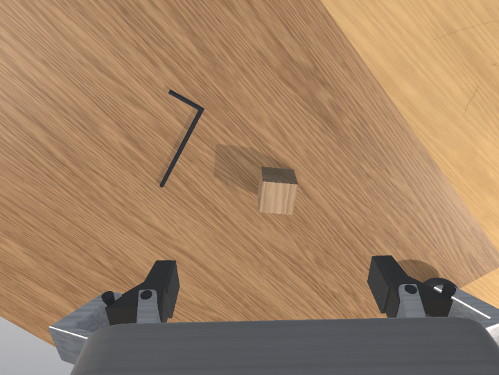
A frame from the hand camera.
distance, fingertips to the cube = 109 mm.
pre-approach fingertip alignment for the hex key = 59 mm left / 21 mm up.
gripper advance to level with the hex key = 132 mm.
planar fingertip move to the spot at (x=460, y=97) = 150 mm right / 49 mm up.
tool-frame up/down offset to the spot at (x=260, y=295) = 152 mm down.
